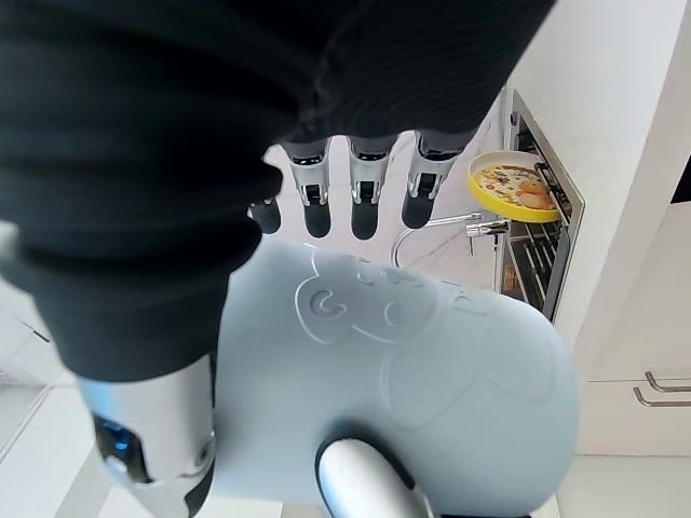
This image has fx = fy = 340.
true distance the spot at pixel (312, 481) to the spot at pixel (586, 100): 22.3 in.
extra camera distance the spot at pixel (586, 100) compared to the spot at pixel (265, 57): 15.4 in.
the spot at pixel (312, 481) camera range: 4.3 in.
depth diff the spot at pixel (683, 240) - the spot at pixel (421, 48): 13.6 in.
